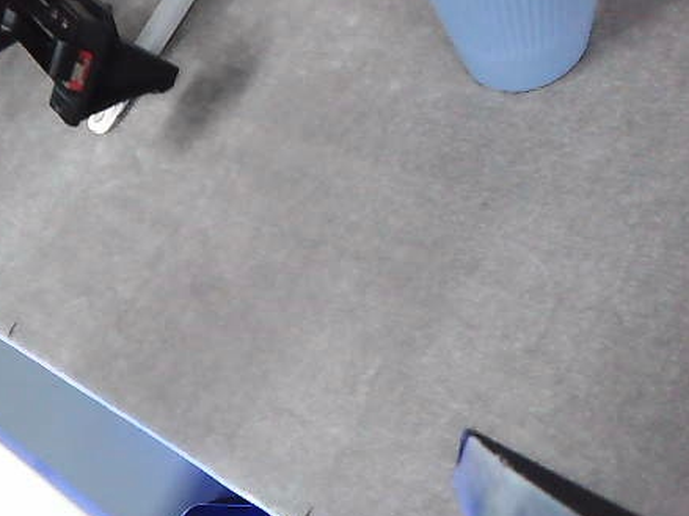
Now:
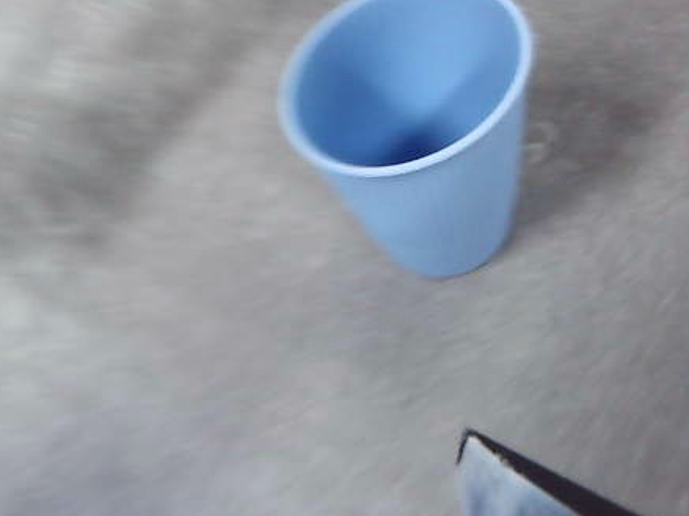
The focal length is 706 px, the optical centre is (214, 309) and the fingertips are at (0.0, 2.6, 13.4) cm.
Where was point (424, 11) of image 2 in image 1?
out of view
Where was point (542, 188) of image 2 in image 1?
[621, 5]
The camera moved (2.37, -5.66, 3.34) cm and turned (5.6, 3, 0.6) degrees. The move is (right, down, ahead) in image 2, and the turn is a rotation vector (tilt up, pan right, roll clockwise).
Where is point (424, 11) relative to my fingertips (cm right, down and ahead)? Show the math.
Same point in image 1: out of view, so can't triangulate
Depth ≈ 25.8 cm
Right of the camera = (x - centre x) × depth / focal length = (424 - 214) × 25.8 / 706 = 7.7 cm
Down from the camera = (y - centre y) × depth / focal length = (11 - 309) × 25.8 / 706 = -10.9 cm
From the fingertips = (right, down, depth) - fingertips = (7.7, -10.9, 25.8) - (0.0, 2.6, 13.4) = (7.7, -13.5, 12.4) cm
Between the fingers? no
